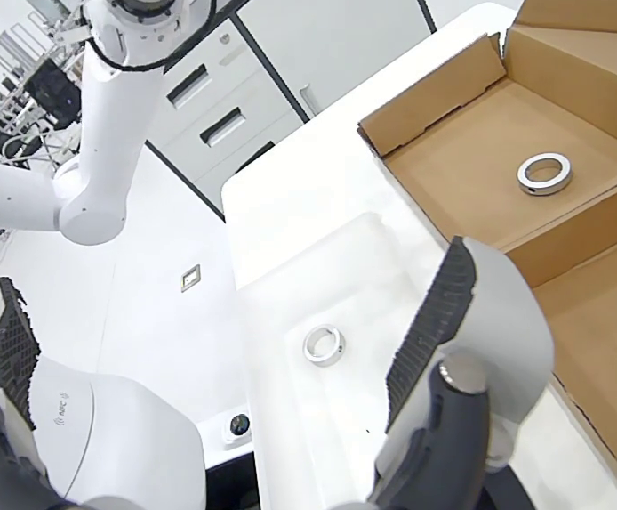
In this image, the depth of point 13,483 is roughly 5.5 cm.
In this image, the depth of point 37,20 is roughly 491.1 cm.
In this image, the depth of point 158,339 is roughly 205.1 cm.
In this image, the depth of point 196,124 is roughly 108.4 cm.
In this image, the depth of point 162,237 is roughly 267.2 cm.
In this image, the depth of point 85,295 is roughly 281.6 cm.
